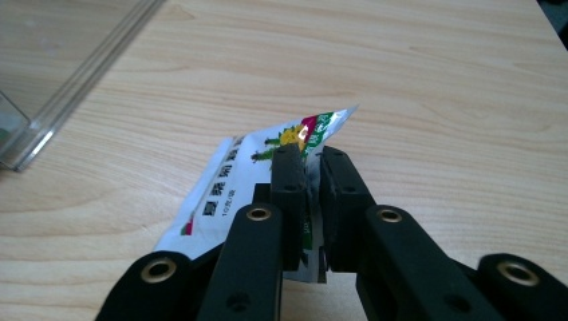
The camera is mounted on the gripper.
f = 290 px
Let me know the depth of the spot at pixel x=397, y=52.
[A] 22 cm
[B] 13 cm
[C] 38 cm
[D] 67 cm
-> A
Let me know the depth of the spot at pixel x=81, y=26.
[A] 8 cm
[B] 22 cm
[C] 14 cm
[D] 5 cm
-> B
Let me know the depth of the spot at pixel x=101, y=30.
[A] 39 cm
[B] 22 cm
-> B
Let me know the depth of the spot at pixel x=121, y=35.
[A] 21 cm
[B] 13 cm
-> A
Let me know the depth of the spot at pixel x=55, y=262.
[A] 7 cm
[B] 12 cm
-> B
